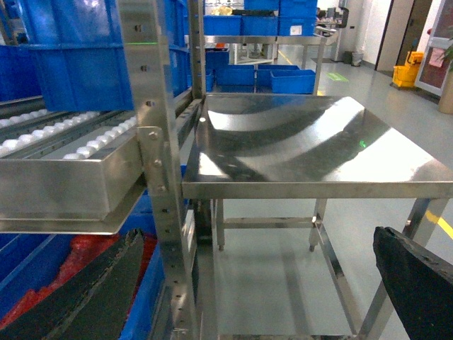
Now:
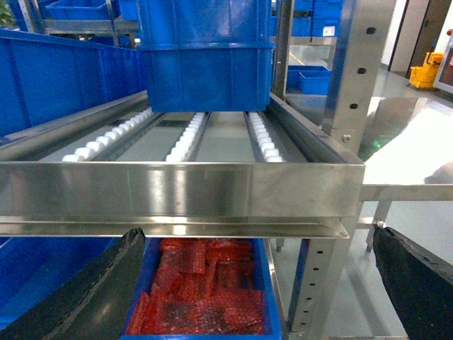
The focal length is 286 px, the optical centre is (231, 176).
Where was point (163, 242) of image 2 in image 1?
[75, 240]
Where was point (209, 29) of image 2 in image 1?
[90, 29]
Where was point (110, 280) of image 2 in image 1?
on the gripper
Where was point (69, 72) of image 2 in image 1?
out of view
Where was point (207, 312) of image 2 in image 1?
hidden
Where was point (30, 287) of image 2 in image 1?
out of view
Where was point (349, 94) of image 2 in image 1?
[140, 90]
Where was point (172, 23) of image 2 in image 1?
[52, 23]
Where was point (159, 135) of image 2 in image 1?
hidden
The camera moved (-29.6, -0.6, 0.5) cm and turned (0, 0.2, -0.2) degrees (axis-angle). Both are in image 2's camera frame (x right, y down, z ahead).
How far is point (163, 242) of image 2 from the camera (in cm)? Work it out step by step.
Same point in image 1: (75, 240)
Lens distortion: small
Without the rotation = (75, 240) rotated by (0, -0.2, 0.2) degrees = (73, 240)
Parallax in x = 73 − 163 = -90 px
Pixels from centre = 73 − 231 = -158 px
Depth = (focal length × move right − pixels from centre × move ahead) ÷ parallax = (286 × (-29.6) − (-158) × 0.5) ÷ (-90) = (-8465.6 − (-79)) ÷ (-90) = -8386.6 ÷ (-90) = 93.2 cm
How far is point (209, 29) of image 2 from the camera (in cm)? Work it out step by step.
Same point in image 1: (90, 29)
Lens distortion: small
Without the rotation = (90, 29) rotated by (0, -0.2, 0.2) degrees = (89, 28)
Parallax in x = 89 − 209 = -120 px
Pixels from centre = 89 − 231 = -142 px
Depth = (focal length × move right − pixels from centre × move ahead) ÷ parallax = (286 × (-29.6) − (-142) × 0.5) ÷ (-120) = (-8465.6 − (-71)) ÷ (-120) = -8394.6 ÷ (-120) = 70.0 cm
